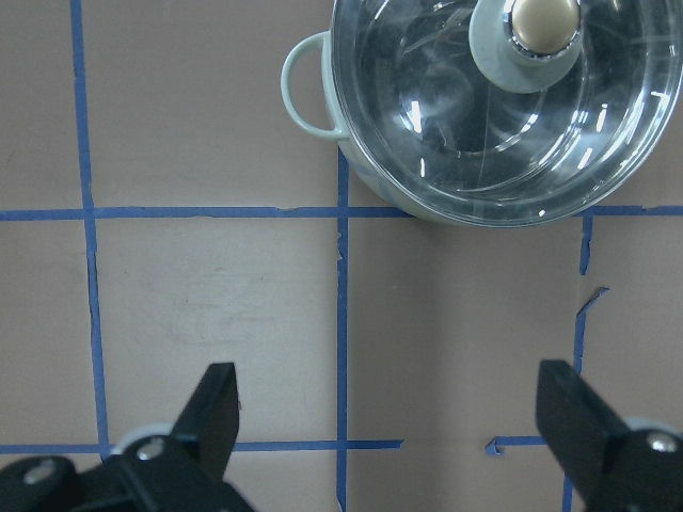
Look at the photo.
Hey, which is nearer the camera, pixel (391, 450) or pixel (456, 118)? pixel (456, 118)
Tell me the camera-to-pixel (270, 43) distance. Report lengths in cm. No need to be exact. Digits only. 46
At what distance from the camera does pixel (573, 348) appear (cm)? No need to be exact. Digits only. 51
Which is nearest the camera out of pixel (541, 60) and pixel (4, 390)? pixel (541, 60)
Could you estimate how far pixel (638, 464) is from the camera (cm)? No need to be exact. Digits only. 9
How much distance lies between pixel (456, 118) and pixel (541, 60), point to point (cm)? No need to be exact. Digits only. 15
